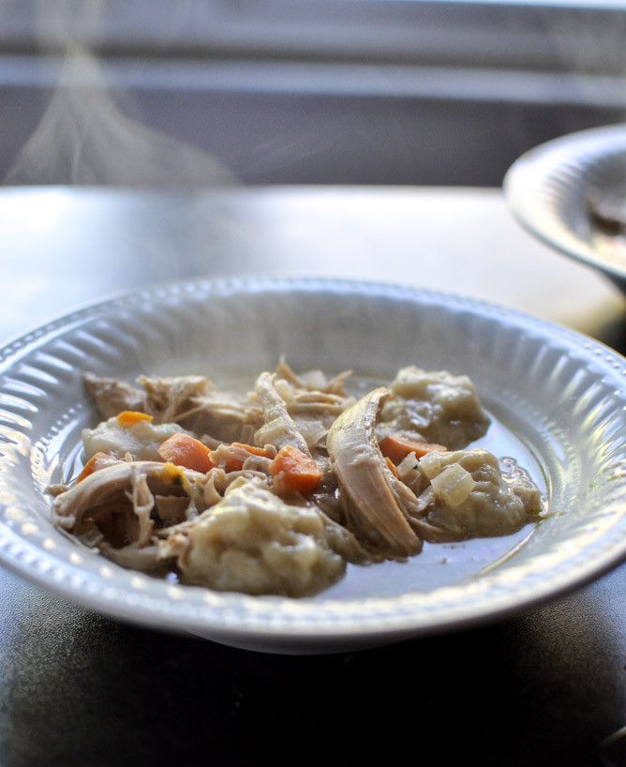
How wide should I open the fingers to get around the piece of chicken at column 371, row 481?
1.8 centimeters
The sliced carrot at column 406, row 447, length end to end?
Roughly 2.3 centimeters.
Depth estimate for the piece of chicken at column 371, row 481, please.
Looks like 38.8 centimeters.
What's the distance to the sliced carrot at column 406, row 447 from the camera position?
It's about 43.0 centimeters away.
